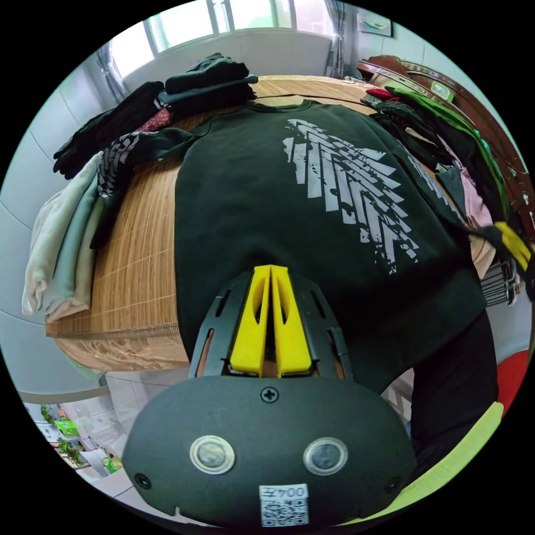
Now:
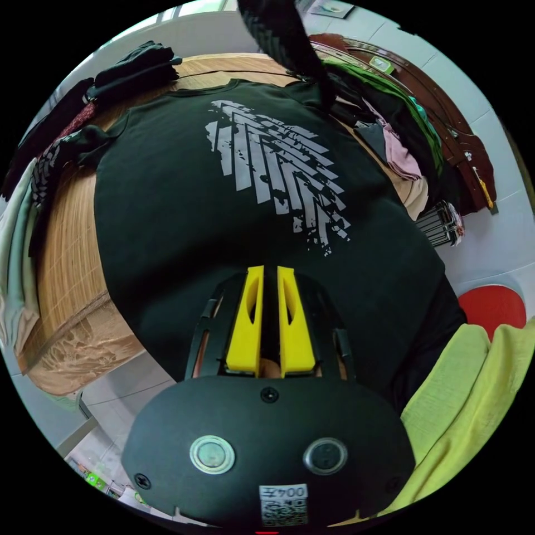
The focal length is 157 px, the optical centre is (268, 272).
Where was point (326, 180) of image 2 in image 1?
[392, 202]
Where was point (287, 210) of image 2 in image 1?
[354, 221]
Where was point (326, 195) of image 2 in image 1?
[390, 217]
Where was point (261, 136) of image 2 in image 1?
[332, 155]
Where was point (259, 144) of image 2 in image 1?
[331, 161]
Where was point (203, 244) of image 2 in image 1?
[271, 238]
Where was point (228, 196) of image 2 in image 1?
[300, 201]
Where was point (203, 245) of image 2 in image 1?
[270, 238]
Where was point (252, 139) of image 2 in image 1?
[324, 156]
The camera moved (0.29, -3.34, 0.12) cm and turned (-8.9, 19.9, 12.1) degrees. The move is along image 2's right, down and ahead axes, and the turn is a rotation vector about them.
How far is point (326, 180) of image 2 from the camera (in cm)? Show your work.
Same point in image 1: (392, 202)
Lens distortion: too large to triangulate
Depth ≈ 24.7 cm
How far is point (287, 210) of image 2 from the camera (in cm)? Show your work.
Same point in image 1: (354, 221)
Lens distortion: too large to triangulate
Depth ≈ 21.4 cm
